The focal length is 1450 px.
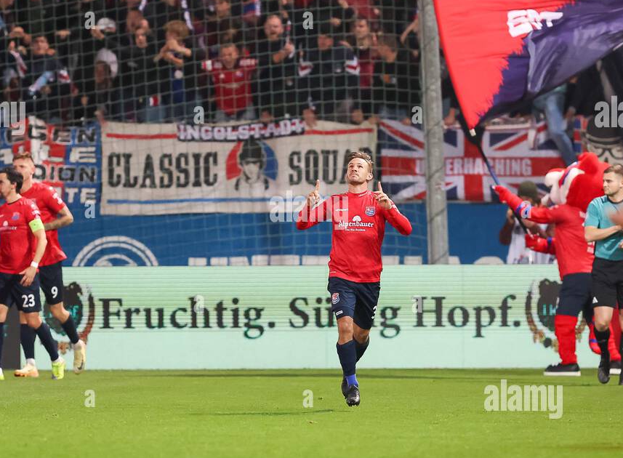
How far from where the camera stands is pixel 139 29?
771 inches

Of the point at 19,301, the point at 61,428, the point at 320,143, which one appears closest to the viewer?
the point at 61,428

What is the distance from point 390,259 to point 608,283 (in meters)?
4.74

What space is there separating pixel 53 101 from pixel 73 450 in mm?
12006

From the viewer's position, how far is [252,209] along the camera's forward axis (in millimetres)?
17971

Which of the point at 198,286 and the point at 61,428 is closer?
the point at 61,428

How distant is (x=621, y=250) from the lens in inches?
538

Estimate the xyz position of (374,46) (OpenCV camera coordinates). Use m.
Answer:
(0.83, -2.41, 19.20)

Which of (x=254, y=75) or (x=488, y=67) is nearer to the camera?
(x=488, y=67)

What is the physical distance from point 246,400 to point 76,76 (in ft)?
29.2

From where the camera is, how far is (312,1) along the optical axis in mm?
19392

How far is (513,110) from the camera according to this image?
605 inches

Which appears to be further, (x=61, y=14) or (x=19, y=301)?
(x=61, y=14)

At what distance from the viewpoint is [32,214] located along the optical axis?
1431 cm

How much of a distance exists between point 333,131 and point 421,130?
1197 millimetres

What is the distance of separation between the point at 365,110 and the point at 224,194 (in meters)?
2.35

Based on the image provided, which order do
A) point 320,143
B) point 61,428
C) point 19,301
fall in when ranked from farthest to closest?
point 320,143
point 19,301
point 61,428

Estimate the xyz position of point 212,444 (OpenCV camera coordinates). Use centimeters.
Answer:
(-58, 127, 855)

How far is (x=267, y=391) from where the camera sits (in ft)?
42.8

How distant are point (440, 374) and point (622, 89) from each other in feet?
16.2

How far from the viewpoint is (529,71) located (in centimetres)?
1541

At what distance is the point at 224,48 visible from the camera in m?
19.2

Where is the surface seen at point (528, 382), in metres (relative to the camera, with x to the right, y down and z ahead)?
(2.07, 1.46, 13.83)
